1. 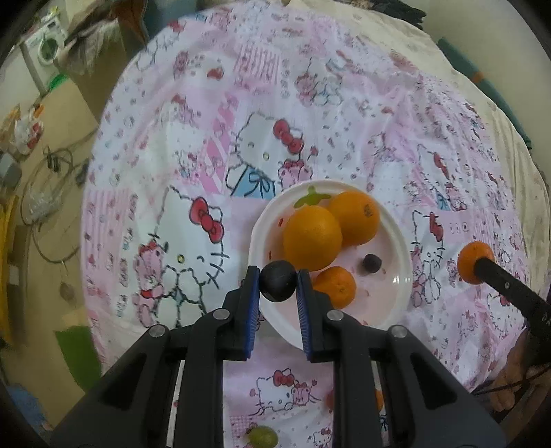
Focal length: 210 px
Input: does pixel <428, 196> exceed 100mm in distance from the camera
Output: yep
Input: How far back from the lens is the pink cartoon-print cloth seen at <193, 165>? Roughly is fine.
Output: Depth: 214mm.
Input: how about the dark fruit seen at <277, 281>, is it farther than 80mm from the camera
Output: yep
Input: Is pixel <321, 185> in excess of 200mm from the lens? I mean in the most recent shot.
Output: yep
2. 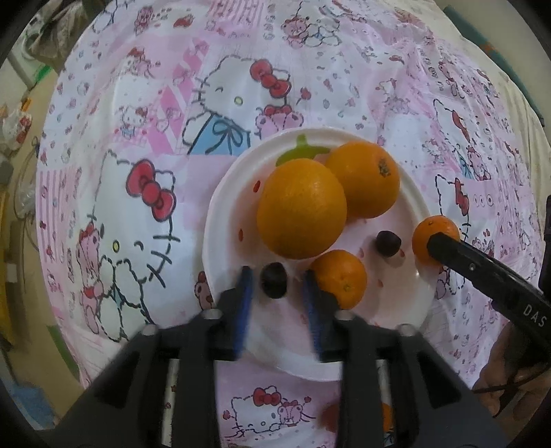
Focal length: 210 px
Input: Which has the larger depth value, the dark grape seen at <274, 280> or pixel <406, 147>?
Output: Pixel <406, 147> sits farther back.
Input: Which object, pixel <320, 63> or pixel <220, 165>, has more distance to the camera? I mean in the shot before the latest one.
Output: The more distant is pixel <320, 63>.
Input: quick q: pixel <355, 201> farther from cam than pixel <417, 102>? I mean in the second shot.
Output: nope
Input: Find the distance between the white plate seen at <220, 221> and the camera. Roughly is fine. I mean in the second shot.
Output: That's 133mm.
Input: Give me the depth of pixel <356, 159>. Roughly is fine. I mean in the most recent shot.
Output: About 135mm.
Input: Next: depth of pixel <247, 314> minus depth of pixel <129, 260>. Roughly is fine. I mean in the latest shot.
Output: Around -21mm, I think.
